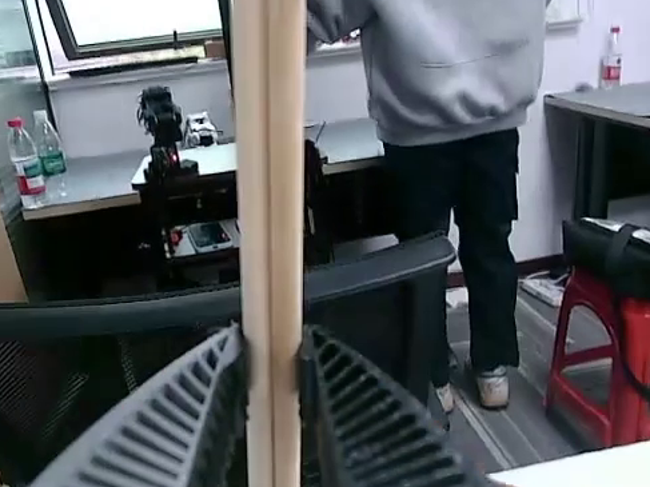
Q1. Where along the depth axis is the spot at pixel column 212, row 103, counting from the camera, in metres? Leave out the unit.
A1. 2.243

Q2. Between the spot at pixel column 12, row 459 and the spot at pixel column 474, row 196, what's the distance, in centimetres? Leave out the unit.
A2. 135.5

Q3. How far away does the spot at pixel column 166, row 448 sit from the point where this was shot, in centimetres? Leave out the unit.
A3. 9.0

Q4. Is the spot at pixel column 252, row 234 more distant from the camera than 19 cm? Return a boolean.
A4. false

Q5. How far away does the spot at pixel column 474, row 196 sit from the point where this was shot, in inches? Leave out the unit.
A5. 67.0

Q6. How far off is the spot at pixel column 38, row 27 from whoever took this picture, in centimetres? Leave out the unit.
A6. 204.0

